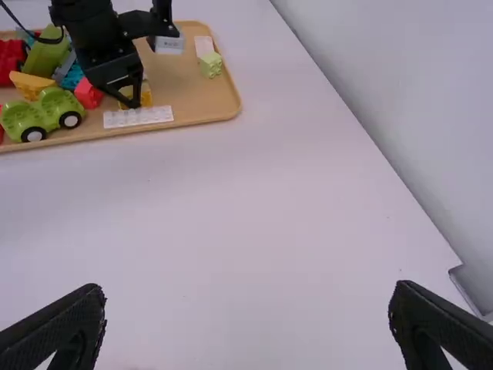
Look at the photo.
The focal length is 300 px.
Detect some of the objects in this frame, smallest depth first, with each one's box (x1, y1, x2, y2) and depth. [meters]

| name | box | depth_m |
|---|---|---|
| green toy car | [0, 87, 86, 142] | 0.402 |
| yellow toy brick | [9, 71, 56, 101] | 0.418 |
| green toy brick | [22, 24, 69, 78] | 0.431 |
| light green toy brick | [199, 52, 223, 79] | 0.490 |
| blue toy brick | [15, 27, 35, 49] | 0.490 |
| wooden tray | [0, 21, 241, 153] | 0.496 |

